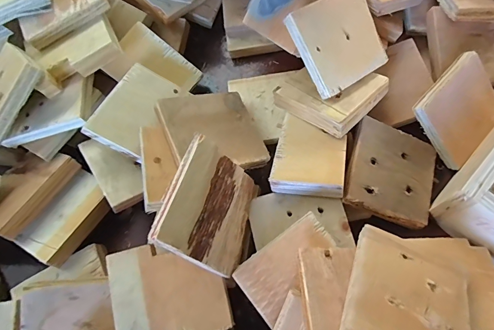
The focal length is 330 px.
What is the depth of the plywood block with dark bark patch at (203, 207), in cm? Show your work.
Opposite edges: (207, 138), (157, 247)
Actual size ≈ 10.3 cm
Apparent size = sqrt((207 - 157)^2 + (247 - 138)^2) = 120 px
Depth = focal length * actual size / apparent size = 330 * 10.3 / 120 = 28.3 cm
